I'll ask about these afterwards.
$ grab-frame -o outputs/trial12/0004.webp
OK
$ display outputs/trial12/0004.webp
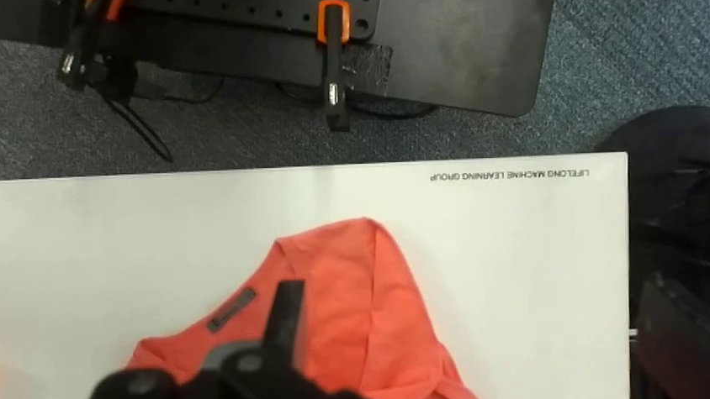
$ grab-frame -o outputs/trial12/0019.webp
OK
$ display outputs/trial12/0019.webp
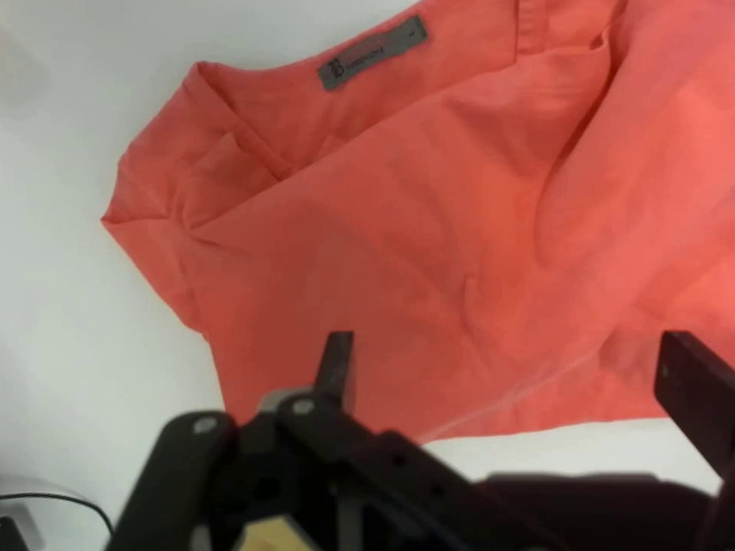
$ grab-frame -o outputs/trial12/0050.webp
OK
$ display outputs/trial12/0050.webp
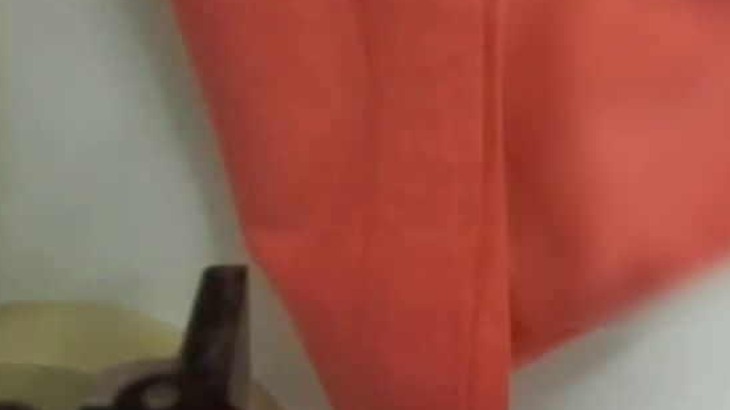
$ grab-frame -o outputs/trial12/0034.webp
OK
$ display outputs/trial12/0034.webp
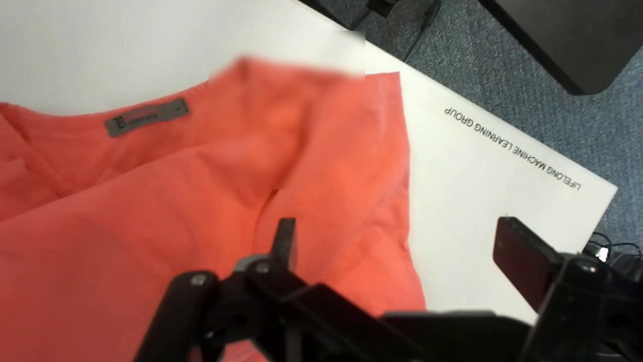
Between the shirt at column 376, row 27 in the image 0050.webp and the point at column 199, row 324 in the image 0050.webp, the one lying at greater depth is the shirt at column 376, row 27 in the image 0050.webp.
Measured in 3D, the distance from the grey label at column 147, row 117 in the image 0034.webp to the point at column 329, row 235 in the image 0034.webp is 17.1 centimetres.
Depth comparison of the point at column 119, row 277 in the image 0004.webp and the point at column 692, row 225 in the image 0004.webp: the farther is the point at column 692, row 225 in the image 0004.webp.
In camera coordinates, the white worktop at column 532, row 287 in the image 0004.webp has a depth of 62.5 centimetres.
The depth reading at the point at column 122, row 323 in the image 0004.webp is 65.4 centimetres.
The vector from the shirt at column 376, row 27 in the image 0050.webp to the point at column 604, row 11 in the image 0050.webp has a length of 4.0 centimetres.
